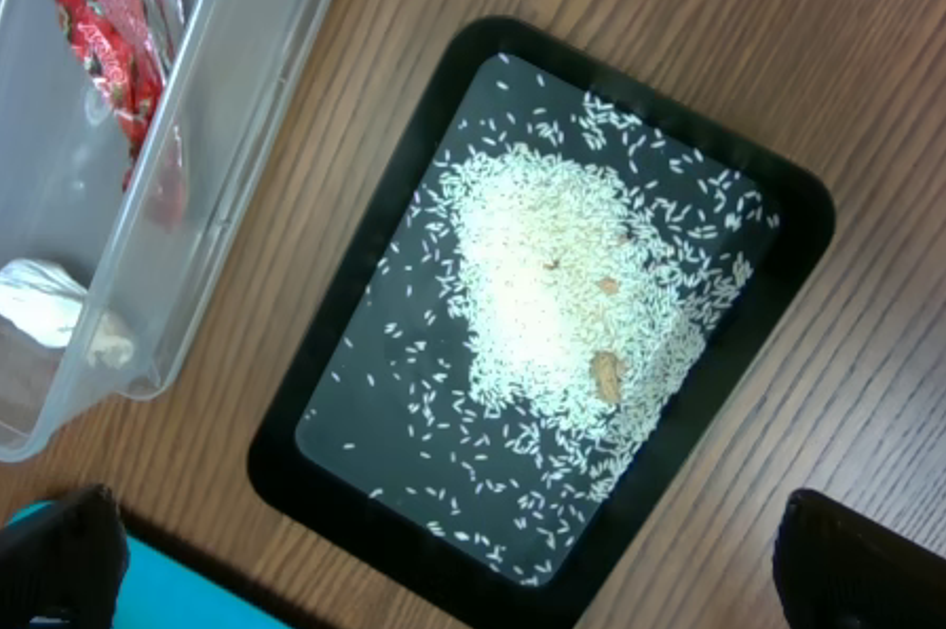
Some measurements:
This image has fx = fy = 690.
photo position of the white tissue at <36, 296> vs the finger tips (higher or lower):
higher
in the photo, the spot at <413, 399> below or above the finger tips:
above
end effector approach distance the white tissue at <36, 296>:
26 cm
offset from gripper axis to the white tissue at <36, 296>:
left: 23 cm; down: 10 cm
